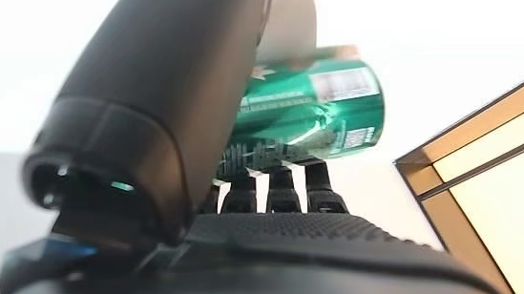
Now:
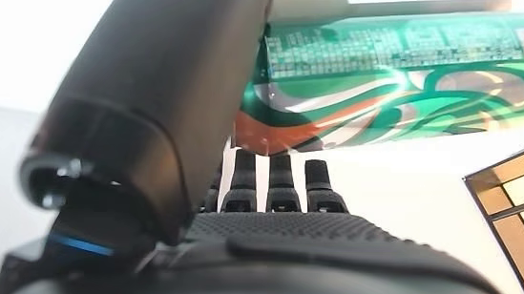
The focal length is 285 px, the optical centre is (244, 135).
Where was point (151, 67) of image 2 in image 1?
on the gripper
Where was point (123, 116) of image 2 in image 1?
on the gripper
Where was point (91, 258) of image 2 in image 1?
on the gripper
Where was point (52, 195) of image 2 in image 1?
on the gripper
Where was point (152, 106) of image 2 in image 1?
on the gripper
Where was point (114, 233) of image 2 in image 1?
on the gripper
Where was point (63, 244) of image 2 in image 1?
on the gripper
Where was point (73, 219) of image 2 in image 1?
on the gripper
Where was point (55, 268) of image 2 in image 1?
on the gripper
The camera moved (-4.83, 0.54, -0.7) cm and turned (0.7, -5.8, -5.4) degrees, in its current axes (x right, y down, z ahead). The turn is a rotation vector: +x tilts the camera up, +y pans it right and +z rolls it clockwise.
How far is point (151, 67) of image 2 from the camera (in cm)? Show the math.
In image 1: it moves with the camera, so can't triangulate
Estimated depth ≈ 5.2 cm
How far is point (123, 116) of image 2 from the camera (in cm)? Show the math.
In image 1: it moves with the camera, so can't triangulate
Estimated depth ≈ 4.7 cm
